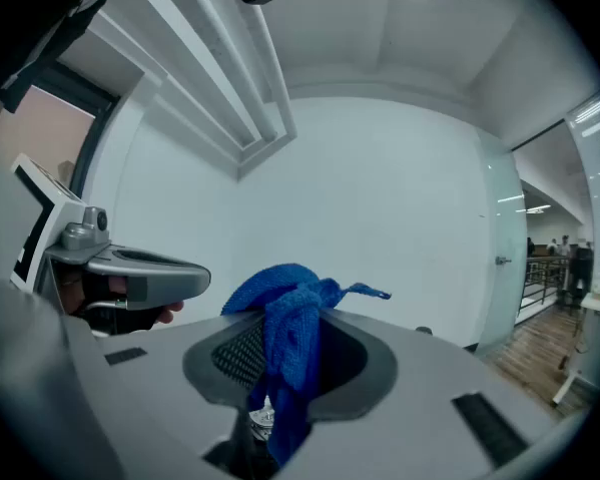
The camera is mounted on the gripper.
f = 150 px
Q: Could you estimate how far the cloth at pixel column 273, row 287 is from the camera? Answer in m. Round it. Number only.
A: 0.10
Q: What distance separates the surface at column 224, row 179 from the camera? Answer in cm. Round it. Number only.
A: 112
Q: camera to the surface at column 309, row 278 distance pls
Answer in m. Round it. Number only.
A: 0.10
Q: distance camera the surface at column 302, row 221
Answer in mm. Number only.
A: 1129
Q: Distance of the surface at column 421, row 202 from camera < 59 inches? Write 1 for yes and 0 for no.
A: 1
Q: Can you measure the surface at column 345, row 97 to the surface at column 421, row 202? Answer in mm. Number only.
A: 1333
